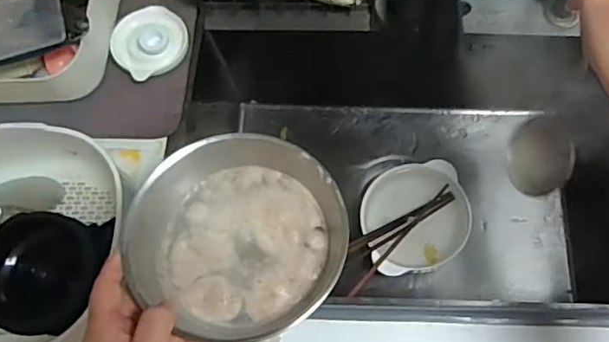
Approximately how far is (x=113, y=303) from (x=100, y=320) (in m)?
0.02

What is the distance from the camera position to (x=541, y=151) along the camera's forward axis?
595mm

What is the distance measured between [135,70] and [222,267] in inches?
14.39

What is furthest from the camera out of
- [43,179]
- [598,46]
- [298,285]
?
[43,179]

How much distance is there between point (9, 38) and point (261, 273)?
54.1cm

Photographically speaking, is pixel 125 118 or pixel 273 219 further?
pixel 125 118

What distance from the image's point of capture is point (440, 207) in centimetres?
81.8

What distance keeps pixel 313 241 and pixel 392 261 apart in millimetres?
345

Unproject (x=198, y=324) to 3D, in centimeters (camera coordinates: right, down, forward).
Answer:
(-8.2, 12.1, 45.3)

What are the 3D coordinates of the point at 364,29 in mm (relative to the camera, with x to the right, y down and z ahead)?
(83, -194, 765)

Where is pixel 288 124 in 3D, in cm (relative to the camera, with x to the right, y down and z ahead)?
(-2.6, -7.9, 95.4)

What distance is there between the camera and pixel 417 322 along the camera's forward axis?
615mm

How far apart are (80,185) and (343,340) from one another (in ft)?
1.17

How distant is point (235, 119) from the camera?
932mm

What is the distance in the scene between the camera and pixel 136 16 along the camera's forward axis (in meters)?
0.77

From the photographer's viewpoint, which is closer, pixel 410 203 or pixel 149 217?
pixel 149 217

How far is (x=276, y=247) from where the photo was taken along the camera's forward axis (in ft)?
1.55

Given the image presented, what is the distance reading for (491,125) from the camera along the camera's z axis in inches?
35.45

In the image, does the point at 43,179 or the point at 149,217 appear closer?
the point at 149,217

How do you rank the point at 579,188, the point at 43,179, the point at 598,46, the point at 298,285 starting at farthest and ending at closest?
the point at 579,188, the point at 43,179, the point at 298,285, the point at 598,46

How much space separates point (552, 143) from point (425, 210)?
10.40 inches

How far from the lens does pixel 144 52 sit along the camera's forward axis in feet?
2.45

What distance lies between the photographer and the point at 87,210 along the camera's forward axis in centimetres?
67.8
